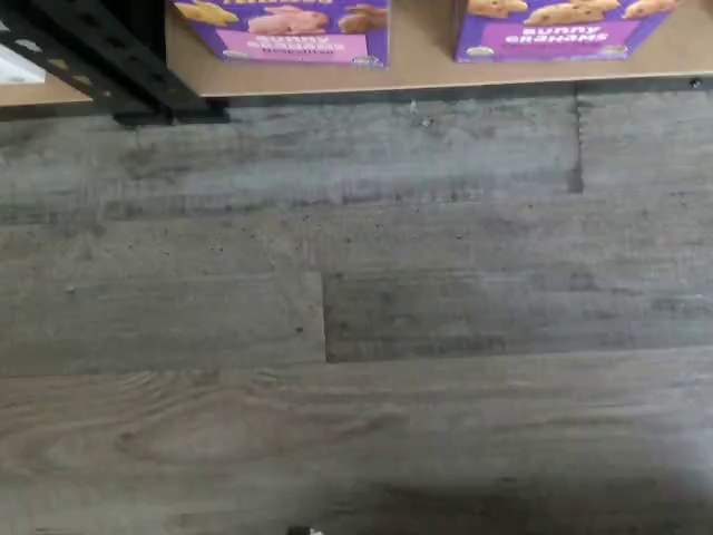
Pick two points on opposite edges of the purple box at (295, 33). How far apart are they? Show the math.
Real span ≈ 13.6 cm
Endpoints: (198, 33), (388, 33)
Span in the image = 388 - 198 = 190 px
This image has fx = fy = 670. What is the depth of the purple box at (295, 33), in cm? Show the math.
Depth = focal length · real span / span in the image = 670 · 13.6 / 190 = 48.0 cm
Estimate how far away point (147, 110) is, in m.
0.592
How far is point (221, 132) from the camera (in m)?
0.632
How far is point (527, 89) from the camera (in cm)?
61.2
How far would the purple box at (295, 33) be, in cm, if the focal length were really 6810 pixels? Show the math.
Depth = focal length · real span / span in the image = 6810 · 13.6 / 190 = 487.5 cm
